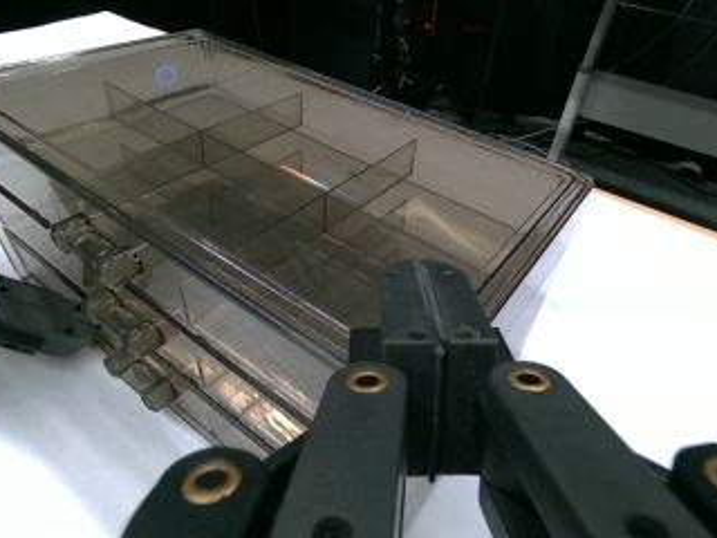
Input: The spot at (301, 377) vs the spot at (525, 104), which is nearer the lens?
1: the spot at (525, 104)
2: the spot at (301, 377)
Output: 2
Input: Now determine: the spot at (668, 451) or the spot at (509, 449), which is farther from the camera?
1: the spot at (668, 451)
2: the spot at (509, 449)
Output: 1
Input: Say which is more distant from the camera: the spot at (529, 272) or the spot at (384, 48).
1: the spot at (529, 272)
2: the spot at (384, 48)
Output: 2
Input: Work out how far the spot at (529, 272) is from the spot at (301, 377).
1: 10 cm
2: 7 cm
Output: 2
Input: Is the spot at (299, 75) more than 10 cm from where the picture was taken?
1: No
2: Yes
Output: 2
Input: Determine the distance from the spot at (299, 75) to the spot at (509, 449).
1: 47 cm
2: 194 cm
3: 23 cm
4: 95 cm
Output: 3
